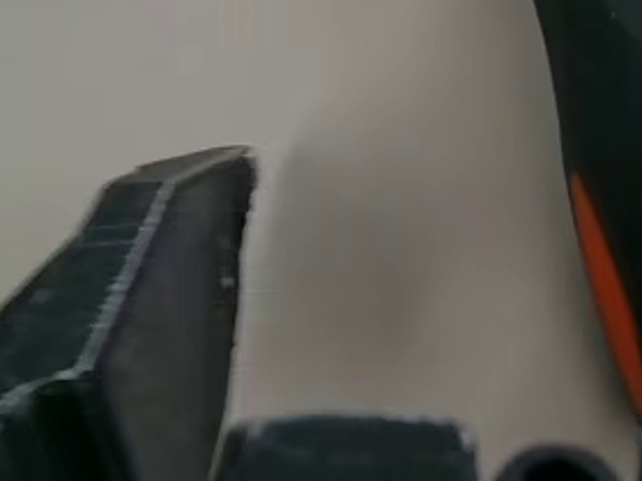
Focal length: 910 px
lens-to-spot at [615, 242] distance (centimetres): 10.0
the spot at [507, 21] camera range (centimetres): 12.5
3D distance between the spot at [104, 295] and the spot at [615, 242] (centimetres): 5.7
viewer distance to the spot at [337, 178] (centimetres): 12.0
